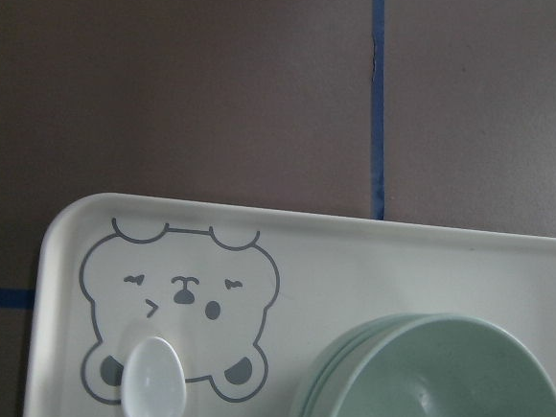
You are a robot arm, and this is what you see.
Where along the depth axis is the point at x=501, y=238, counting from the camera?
Around 12.7 in
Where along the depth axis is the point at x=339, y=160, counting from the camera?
Around 11.9 in
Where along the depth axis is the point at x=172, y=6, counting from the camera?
Around 11.3 in
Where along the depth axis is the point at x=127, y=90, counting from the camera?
Around 10.6 in
